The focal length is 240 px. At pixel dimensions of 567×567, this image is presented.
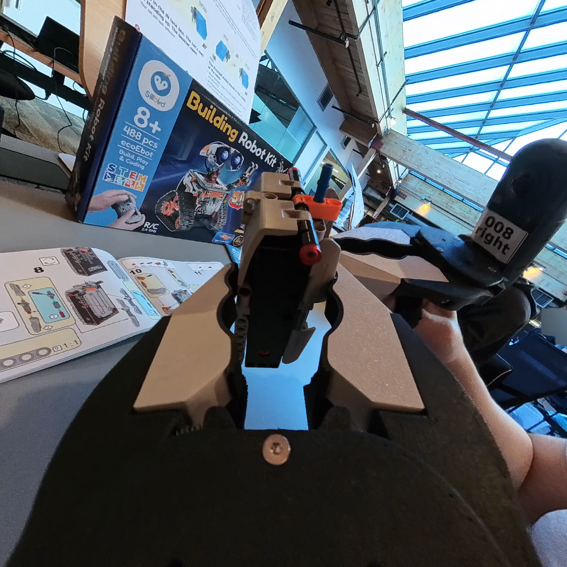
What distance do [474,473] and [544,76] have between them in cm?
725.7

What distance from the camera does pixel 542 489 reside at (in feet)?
0.807

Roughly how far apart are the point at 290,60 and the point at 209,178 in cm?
569.8

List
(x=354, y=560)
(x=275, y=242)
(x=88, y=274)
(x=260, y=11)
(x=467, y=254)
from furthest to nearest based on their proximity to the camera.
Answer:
(x=260, y=11)
(x=88, y=274)
(x=467, y=254)
(x=275, y=242)
(x=354, y=560)

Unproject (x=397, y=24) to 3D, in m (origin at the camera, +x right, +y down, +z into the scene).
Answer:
(1.904, -4.316, 3.958)

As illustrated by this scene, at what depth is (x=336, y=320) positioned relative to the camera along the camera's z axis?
95 mm

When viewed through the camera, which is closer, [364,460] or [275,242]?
[364,460]

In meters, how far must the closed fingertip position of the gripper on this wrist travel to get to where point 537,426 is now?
4.637

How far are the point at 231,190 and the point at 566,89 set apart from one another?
7.231 m

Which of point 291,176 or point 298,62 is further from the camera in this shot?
point 298,62

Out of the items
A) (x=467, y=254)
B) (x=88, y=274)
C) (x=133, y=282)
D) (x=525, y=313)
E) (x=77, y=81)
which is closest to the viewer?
(x=467, y=254)

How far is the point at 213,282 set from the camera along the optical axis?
0.367ft

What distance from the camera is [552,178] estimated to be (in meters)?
0.144

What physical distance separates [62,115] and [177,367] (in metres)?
4.438

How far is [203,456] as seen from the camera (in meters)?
0.049

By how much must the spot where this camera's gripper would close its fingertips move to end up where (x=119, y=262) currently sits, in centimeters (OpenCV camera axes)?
(-19.9, -1.2, 13.6)

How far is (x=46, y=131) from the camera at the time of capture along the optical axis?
7.494 ft

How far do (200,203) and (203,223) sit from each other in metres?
0.044

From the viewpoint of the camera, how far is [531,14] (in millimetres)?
3578

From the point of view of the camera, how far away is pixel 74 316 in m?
0.193

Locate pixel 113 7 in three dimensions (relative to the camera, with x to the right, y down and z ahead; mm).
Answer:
(-206, -334, 288)

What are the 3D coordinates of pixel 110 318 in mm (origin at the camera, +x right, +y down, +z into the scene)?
(-150, 30, 206)

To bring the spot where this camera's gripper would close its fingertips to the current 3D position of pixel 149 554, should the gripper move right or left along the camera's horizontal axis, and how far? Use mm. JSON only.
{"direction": "left", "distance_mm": 21}

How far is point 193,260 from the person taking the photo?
15.80 inches

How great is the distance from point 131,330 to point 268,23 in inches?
144.79

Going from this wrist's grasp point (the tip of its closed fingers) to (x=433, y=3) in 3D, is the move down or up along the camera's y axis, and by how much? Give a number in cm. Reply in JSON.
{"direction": "up", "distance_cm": 450.1}

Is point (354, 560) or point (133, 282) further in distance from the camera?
point (133, 282)
